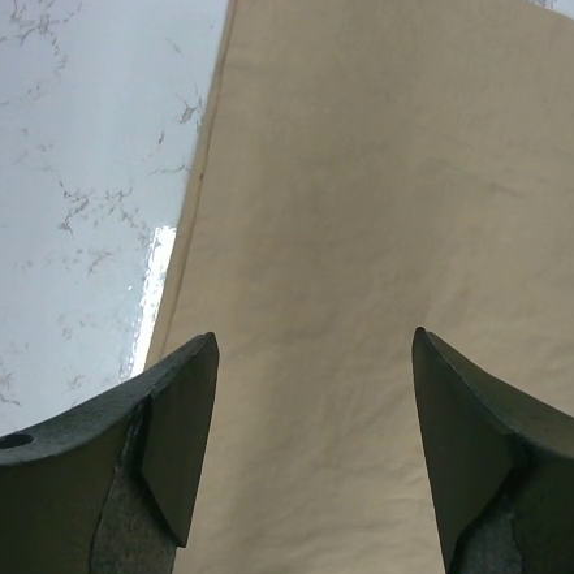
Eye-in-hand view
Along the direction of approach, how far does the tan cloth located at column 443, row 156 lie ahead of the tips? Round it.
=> 0.19 meters
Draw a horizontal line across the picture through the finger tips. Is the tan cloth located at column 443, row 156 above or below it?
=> above
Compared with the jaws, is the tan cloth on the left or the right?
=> right
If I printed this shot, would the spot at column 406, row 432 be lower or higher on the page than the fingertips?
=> lower
